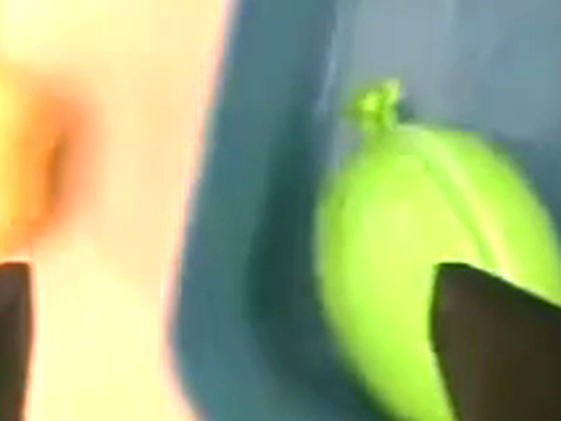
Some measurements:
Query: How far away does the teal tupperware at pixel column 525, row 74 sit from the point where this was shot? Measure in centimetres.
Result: about 20.5 cm
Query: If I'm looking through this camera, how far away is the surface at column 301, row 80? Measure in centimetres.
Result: about 20.4 cm
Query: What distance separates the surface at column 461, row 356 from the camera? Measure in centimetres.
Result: about 10.2 cm
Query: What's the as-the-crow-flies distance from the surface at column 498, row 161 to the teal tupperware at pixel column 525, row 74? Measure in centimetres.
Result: about 3.6 cm
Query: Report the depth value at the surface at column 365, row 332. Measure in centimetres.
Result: about 18.2 cm
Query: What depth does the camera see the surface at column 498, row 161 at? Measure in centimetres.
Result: about 18.0 cm
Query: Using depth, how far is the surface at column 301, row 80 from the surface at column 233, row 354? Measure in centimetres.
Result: about 6.6 cm
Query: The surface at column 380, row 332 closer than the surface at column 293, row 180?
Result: yes
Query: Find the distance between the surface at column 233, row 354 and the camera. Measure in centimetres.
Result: about 19.1 cm
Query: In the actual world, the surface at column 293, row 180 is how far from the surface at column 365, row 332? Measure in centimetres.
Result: about 4.6 cm
